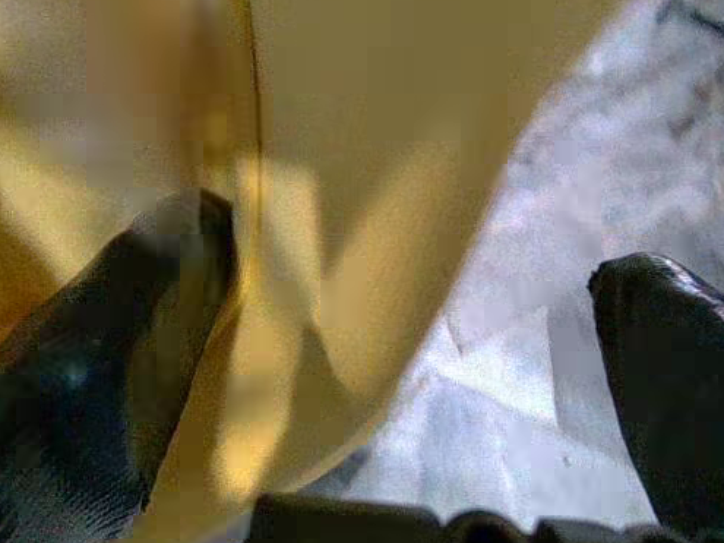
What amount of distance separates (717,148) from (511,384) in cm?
48.9

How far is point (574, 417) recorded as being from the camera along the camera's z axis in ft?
2.298

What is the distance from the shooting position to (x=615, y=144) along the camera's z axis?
0.867m

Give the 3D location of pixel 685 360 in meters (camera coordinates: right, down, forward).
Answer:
(0.041, 0.011, 0.076)

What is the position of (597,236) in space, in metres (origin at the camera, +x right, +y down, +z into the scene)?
(0.320, -0.048, 0.803)

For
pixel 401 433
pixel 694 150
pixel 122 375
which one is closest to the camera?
pixel 122 375

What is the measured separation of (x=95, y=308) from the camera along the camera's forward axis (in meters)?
0.066

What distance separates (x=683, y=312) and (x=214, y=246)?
0.210 ft

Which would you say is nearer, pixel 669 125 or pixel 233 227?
pixel 233 227

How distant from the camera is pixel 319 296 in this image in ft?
0.311

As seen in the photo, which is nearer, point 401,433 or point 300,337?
point 300,337

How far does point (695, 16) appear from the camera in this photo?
3.218 ft

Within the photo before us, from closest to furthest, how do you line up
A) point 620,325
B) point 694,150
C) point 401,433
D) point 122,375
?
point 122,375, point 620,325, point 401,433, point 694,150

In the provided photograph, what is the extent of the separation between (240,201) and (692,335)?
68 millimetres

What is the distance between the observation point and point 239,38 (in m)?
0.092

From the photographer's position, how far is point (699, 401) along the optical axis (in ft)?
0.238

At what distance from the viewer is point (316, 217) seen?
3.65 inches

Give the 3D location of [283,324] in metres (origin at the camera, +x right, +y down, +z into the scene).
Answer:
(-0.013, 0.009, 0.098)

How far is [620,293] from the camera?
9.1 centimetres

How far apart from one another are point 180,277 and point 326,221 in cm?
2.6

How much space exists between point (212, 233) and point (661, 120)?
0.956 m

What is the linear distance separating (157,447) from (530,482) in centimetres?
66.9
